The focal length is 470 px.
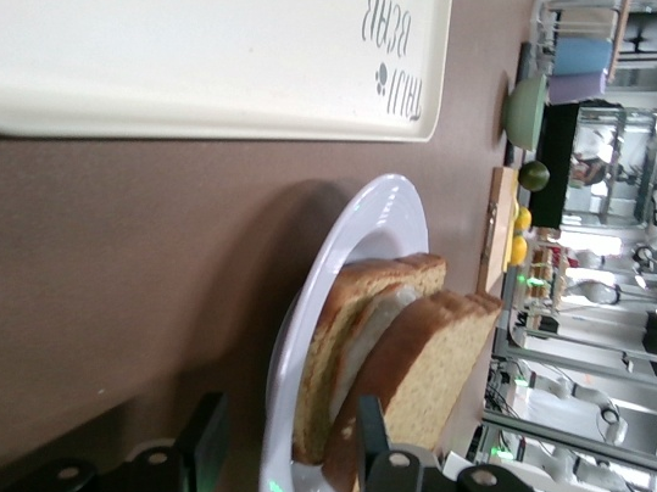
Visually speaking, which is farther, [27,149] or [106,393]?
[106,393]

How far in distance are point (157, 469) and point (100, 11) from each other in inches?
4.52

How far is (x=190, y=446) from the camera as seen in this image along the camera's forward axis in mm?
124

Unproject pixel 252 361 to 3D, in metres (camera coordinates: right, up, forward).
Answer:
(-0.034, -0.052, 0.210)

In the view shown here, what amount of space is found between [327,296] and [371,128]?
125 mm

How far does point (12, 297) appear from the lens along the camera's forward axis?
0.361 ft

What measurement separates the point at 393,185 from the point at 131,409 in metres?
0.159

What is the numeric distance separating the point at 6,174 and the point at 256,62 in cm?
10.3

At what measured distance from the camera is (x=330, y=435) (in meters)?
0.202

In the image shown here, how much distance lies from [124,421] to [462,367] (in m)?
0.189

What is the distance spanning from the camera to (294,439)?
8.23 inches

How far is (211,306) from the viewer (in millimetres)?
178

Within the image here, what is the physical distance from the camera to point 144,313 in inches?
5.85

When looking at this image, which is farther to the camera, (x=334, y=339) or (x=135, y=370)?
(x=334, y=339)

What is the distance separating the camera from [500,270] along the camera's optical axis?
102.3 cm

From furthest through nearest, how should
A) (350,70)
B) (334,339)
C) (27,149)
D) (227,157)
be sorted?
(350,70), (334,339), (227,157), (27,149)

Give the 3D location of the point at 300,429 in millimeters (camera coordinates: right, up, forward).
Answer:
(-13, -82, 209)

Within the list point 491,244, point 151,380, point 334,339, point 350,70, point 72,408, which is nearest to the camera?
point 72,408

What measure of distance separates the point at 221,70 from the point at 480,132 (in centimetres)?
56.7

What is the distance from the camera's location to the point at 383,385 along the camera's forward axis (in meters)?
0.191

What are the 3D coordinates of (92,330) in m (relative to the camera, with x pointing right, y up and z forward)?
(-0.067, -0.024, 0.131)

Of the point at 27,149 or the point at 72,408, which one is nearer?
the point at 27,149

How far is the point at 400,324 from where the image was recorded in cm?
20.2
